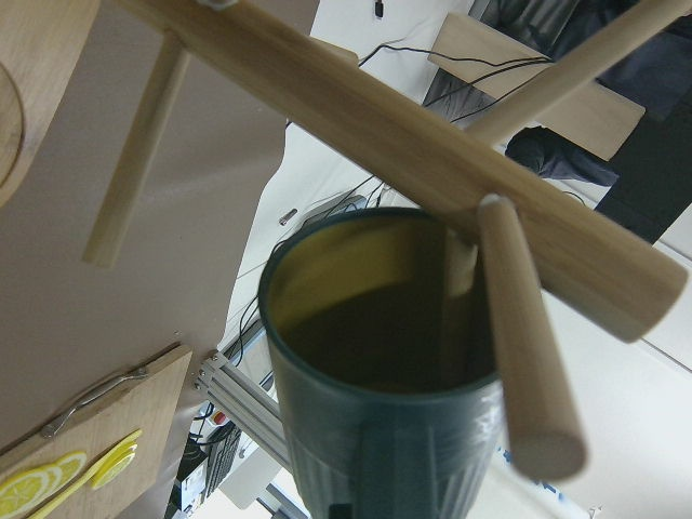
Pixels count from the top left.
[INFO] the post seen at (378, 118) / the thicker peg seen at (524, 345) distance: 8 centimeters
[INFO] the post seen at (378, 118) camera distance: 14 centimeters
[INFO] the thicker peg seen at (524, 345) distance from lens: 8 centimeters
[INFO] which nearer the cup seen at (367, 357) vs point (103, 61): the cup seen at (367, 357)
